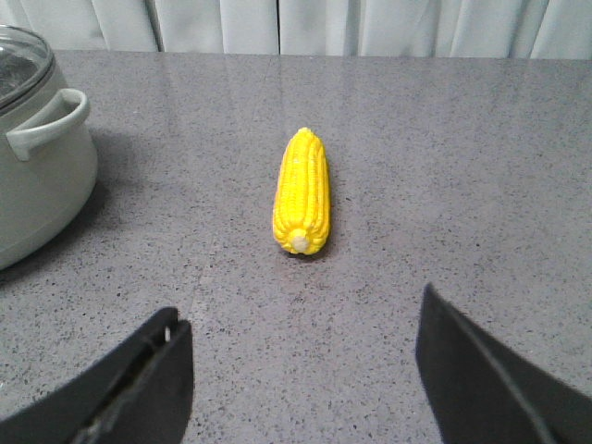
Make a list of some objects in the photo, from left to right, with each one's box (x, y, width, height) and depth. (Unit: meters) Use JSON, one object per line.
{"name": "gray pot", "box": [0, 26, 97, 243], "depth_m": 0.368}
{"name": "yellow corn cob", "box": [273, 128, 57, 126], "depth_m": 0.376}

